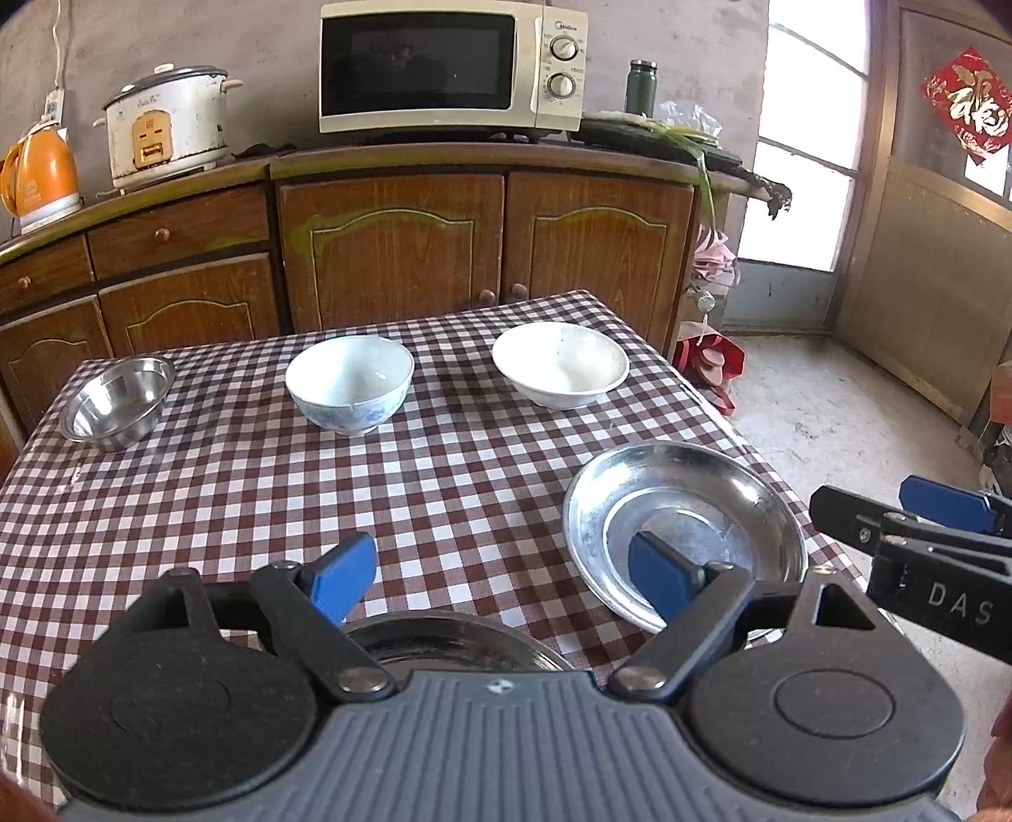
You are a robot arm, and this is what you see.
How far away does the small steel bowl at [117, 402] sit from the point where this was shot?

The small steel bowl at [117, 402] sits 43.9 centimetres from the camera.

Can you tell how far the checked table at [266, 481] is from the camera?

The distance from the camera to the checked table at [266, 481] is 39.4 centimetres.

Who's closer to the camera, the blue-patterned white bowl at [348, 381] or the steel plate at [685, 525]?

Looking at the blue-patterned white bowl at [348, 381] and the steel plate at [685, 525], what sits nearer the lens is the steel plate.

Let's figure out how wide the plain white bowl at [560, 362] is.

The breadth of the plain white bowl at [560, 362] is about 14.8 centimetres.

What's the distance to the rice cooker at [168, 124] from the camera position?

The distance from the camera to the rice cooker at [168, 124] is 54.8 centimetres.

